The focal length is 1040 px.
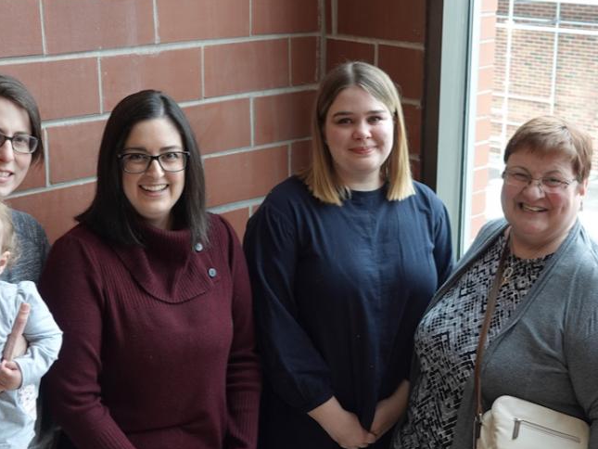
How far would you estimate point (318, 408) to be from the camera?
2289 millimetres

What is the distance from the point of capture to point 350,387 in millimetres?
2325

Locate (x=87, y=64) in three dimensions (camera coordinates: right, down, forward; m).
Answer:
(-0.48, -0.36, 2.42)

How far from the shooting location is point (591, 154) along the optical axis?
1967 mm

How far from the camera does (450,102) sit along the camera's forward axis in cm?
274

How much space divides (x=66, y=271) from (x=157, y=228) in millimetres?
196

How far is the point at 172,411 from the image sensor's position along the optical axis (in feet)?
7.12

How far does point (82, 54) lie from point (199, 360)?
2.49 ft

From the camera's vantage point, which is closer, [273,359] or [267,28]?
[273,359]

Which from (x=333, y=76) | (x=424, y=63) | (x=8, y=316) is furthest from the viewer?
(x=424, y=63)

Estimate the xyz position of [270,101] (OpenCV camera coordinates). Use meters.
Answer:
(-0.08, -0.33, 2.82)

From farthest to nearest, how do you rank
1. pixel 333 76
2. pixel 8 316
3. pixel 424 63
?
pixel 424 63 > pixel 333 76 > pixel 8 316

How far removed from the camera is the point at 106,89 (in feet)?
8.07

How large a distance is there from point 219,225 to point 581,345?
83cm

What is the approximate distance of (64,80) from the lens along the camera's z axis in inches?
93.7

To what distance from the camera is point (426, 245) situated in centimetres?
236

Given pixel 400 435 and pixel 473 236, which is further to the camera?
pixel 473 236

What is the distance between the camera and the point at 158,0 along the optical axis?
8.30 ft

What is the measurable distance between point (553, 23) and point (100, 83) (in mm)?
1102

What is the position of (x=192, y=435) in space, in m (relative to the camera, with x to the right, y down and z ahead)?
(-0.23, 0.45, 2.21)

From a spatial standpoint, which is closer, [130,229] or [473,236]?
[130,229]

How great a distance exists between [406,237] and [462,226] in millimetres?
614

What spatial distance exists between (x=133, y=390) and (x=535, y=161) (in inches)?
36.4
